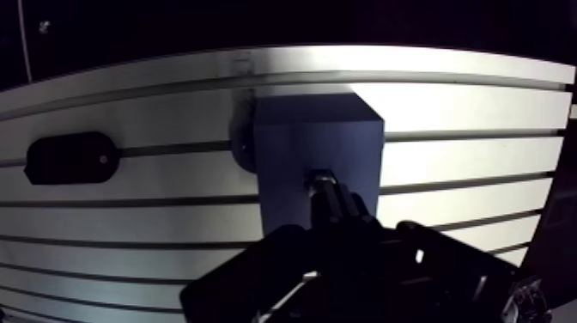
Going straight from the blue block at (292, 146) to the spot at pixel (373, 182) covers 55 mm.
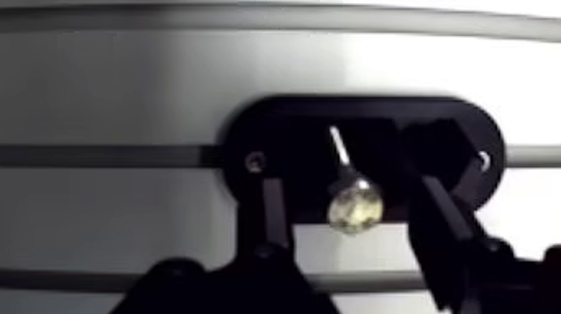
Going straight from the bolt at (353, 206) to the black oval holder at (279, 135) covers 49 mm.
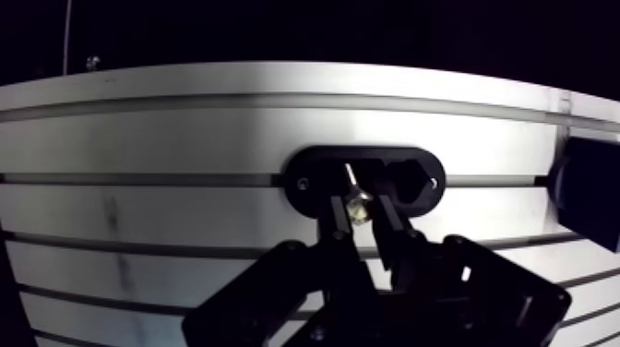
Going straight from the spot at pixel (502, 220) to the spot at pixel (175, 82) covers 250 mm.
